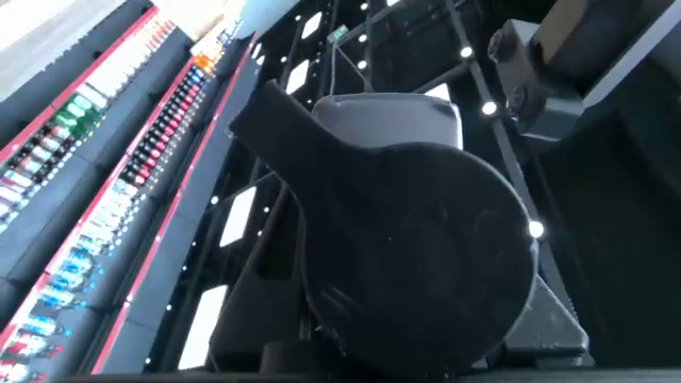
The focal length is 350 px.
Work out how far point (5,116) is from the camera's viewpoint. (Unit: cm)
It's roughly 189.8 cm from the lens.
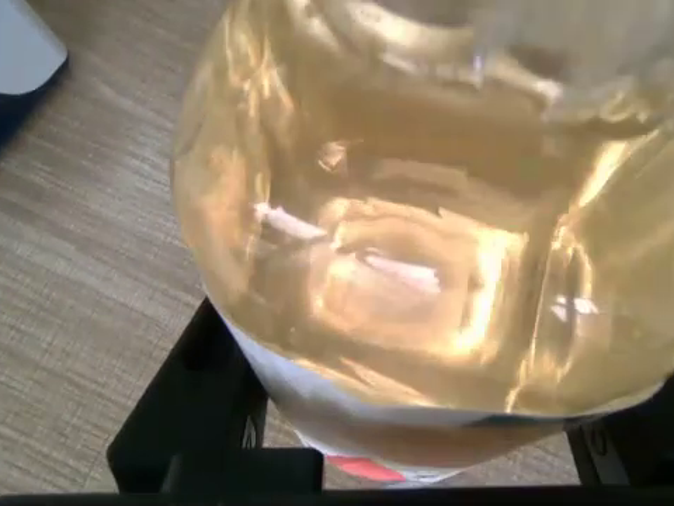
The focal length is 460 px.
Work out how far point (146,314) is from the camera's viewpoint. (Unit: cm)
It's roughly 17.9 cm from the lens.
